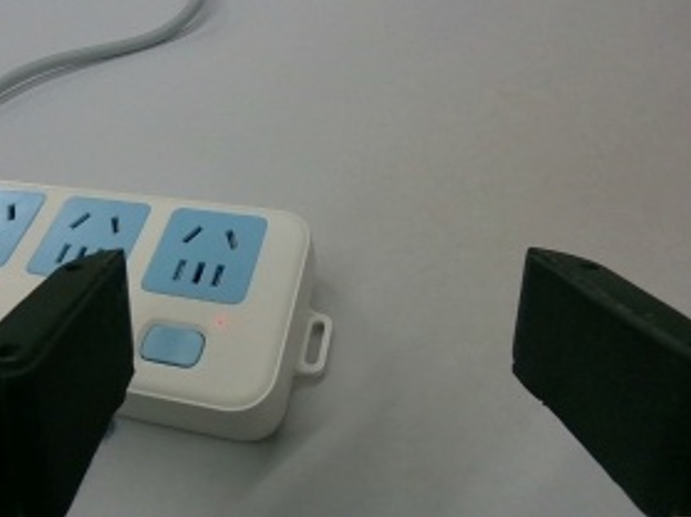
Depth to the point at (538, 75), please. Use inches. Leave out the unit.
10.8
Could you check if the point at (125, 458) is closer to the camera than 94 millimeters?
No
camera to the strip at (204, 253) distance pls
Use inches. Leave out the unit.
6.7
